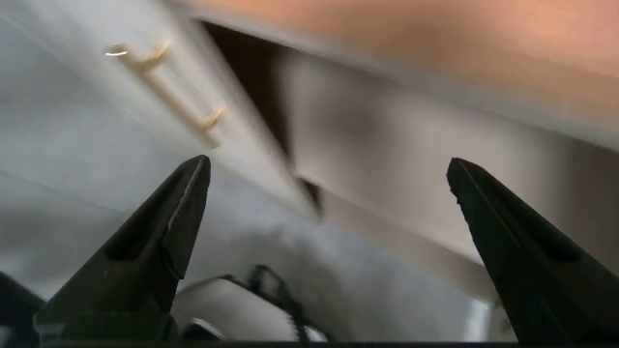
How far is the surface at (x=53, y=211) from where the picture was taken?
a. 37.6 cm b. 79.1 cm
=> b. 79.1 cm
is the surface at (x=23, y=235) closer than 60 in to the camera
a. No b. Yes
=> b. Yes
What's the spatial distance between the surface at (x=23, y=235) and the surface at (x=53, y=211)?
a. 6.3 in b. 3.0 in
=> b. 3.0 in
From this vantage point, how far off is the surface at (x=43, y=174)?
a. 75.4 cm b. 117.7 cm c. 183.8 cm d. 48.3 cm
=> a. 75.4 cm
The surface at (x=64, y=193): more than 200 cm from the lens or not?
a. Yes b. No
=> b. No
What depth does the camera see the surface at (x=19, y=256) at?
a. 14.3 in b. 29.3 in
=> b. 29.3 in
